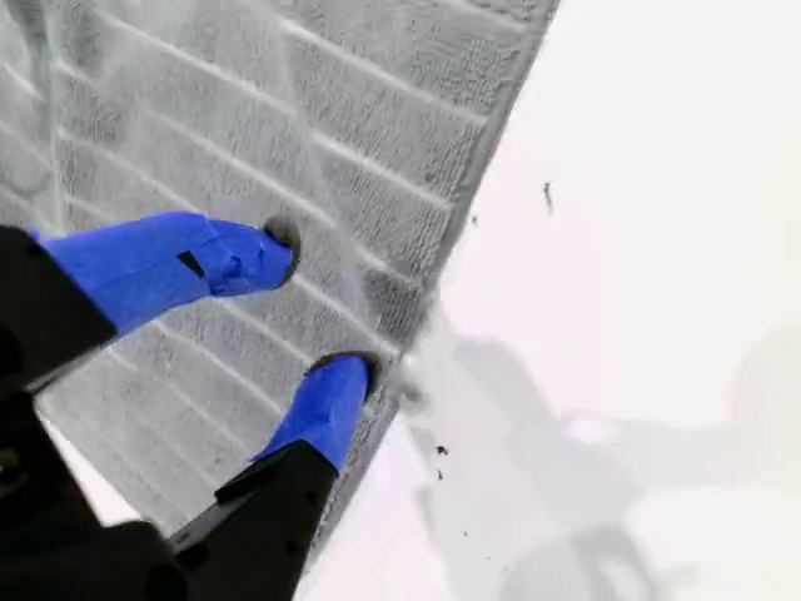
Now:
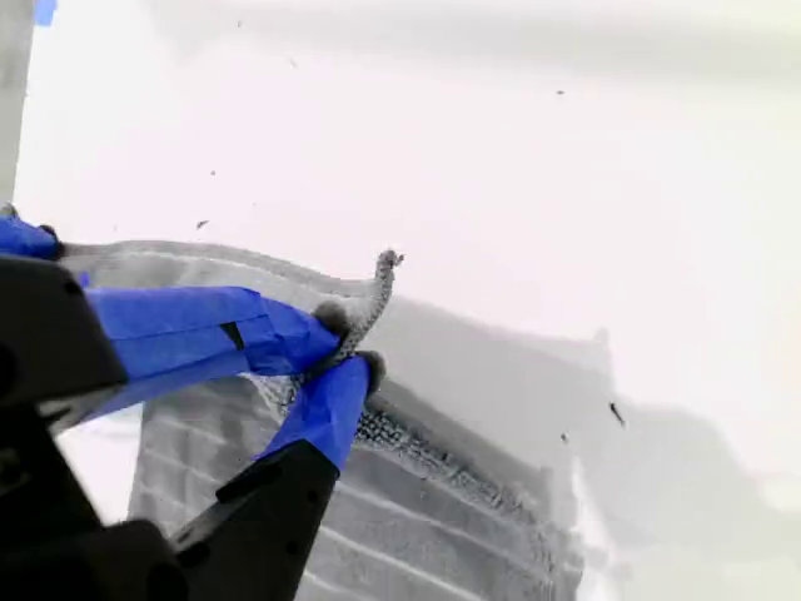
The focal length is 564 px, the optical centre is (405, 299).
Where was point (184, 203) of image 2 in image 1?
out of view
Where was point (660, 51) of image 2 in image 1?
out of view
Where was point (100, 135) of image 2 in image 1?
out of view
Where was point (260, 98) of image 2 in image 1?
out of view
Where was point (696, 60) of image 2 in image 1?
out of view
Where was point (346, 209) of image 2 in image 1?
out of view
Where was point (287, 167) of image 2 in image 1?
out of view
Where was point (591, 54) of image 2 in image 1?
out of view
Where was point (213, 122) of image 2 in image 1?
out of view
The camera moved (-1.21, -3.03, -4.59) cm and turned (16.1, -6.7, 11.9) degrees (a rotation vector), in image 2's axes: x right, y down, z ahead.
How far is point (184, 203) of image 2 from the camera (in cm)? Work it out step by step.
Same point in image 1: out of view, so can't triangulate
Depth by eye ≈ 29.5 cm
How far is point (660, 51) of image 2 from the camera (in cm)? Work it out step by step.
Same point in image 1: out of view, so can't triangulate
Depth by eye ≈ 20.6 cm
